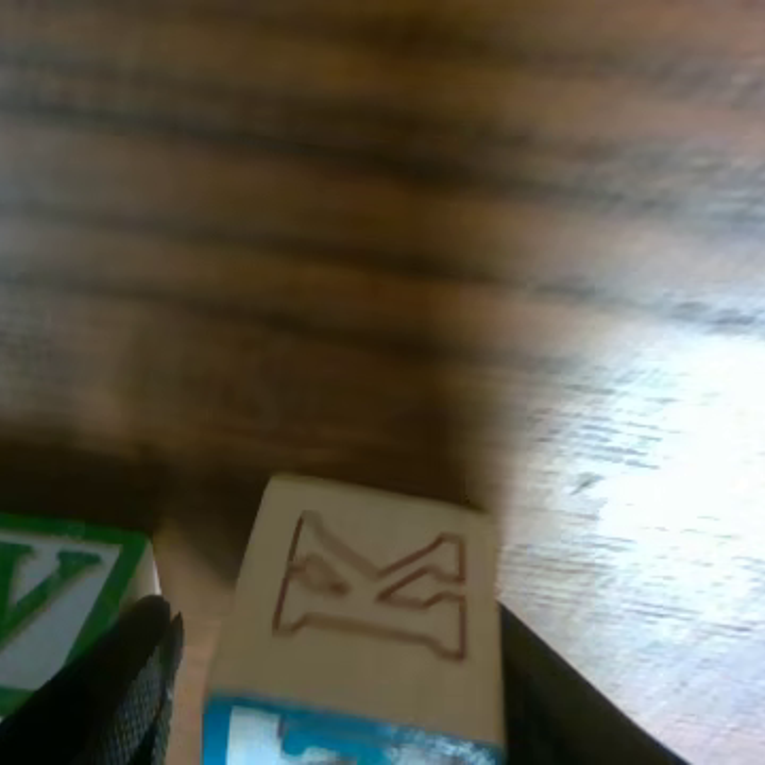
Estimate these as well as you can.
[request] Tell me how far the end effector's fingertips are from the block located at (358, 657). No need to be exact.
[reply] 1 in
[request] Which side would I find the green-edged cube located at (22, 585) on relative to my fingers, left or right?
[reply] left
